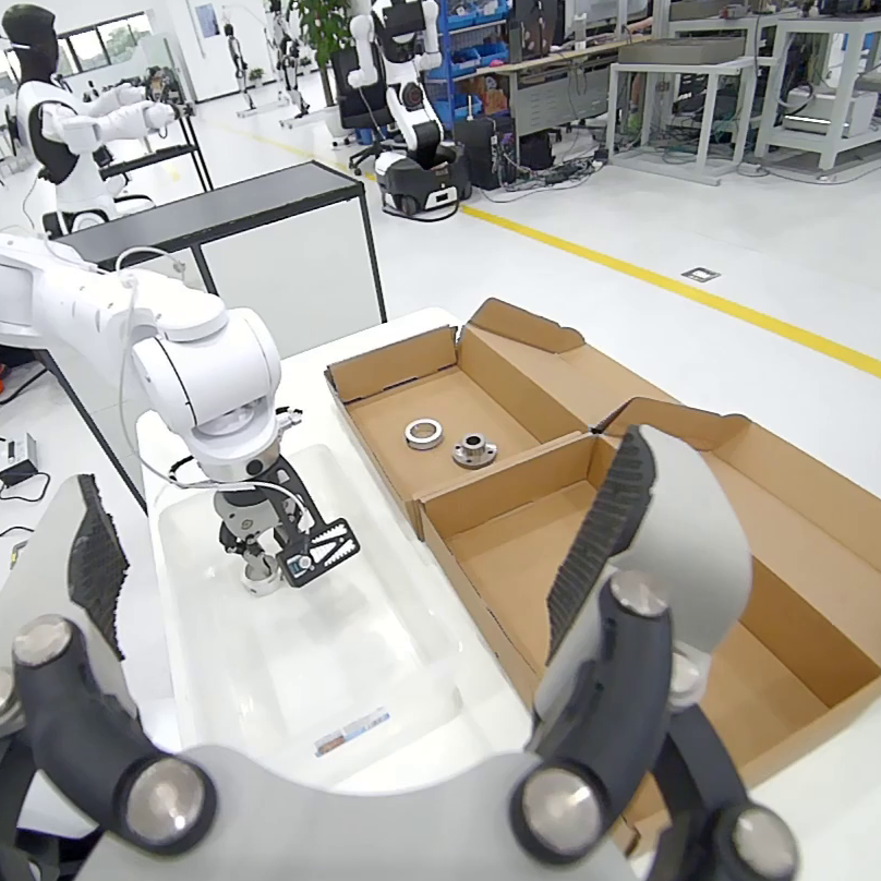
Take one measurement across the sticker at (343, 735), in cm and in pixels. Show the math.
Actual size ~ 6.8 cm
Edge pixels: (315, 750), (388, 712)
Size in the image = sqrt((388 - 315)**2 + (750 - 712)**2) = 82 px
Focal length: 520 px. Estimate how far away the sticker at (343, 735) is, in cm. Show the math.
Distance from the camera = focal length * actual size / size in the image = 520 * 6.8 / 82 = 43.1 cm
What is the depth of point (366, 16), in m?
3.33
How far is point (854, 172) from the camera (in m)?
2.95
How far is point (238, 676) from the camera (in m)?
0.49
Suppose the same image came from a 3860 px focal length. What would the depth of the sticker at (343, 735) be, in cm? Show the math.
Distance from the camera = focal length * actual size / size in the image = 3860 * 6.8 / 82 = 320.1 cm
